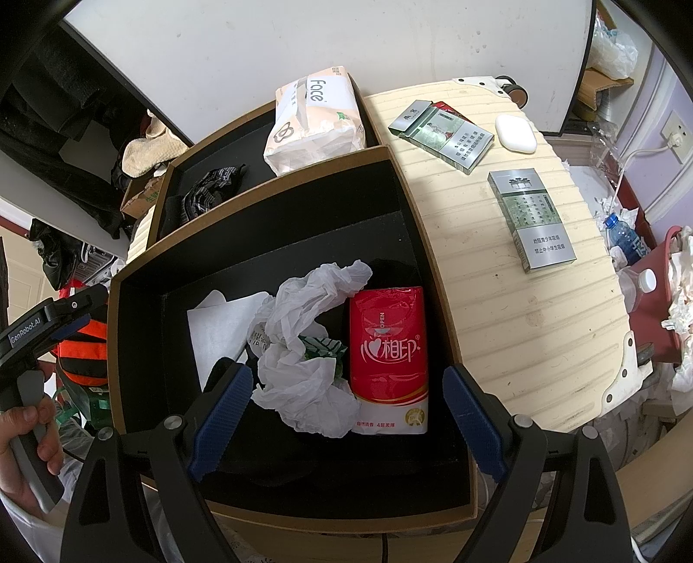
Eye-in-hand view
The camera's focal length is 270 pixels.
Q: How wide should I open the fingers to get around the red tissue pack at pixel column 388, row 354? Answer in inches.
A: I'd put it at 1.8 inches.
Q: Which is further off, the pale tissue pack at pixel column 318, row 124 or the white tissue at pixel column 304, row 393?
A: The pale tissue pack is more distant.
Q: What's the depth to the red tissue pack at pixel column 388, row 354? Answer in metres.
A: That's 0.154 metres.
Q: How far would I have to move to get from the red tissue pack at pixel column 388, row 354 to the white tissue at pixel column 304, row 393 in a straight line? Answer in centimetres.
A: Approximately 5.8 centimetres.
